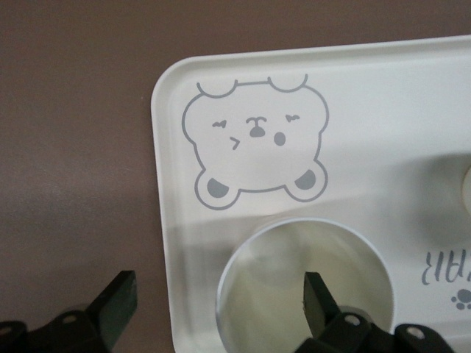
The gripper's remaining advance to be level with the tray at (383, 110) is 0.049 meters.
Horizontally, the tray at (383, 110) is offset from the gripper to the right.
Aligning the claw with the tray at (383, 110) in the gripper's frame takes 0.115 meters right and 0.108 meters up.
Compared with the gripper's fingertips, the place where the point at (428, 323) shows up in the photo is lower.
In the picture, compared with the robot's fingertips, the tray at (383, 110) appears higher.
